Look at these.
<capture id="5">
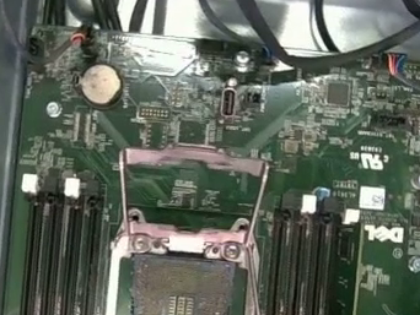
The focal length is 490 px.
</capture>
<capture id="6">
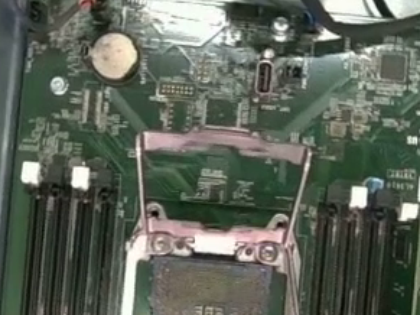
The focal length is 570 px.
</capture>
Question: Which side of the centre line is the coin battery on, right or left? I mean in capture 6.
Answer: Left.

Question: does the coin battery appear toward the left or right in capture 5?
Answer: Left.

